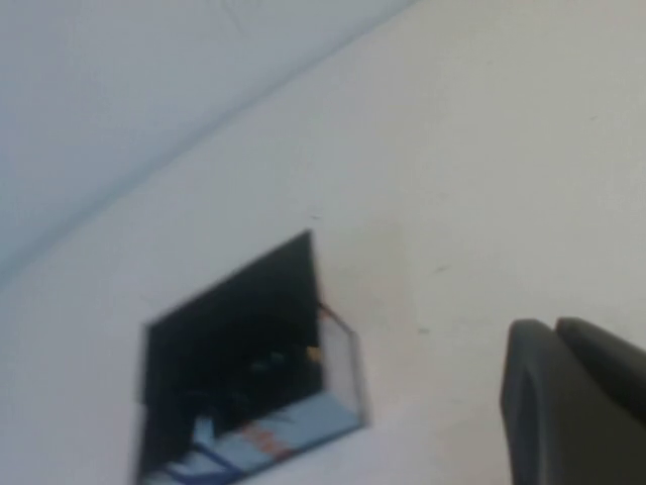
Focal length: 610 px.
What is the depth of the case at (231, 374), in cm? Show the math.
True size ≈ 14.7 cm
Endpoints: (144, 413), (345, 324)
Size in pixels = √((345 - 144)² + (413 - 324)²) = 220 px
Depth = focal length × true size / size in pixels = 610 × 14.7 / 220 = 40.8 cm
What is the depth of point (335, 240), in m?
0.48
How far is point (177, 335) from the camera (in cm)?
44.1
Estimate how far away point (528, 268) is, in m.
0.34
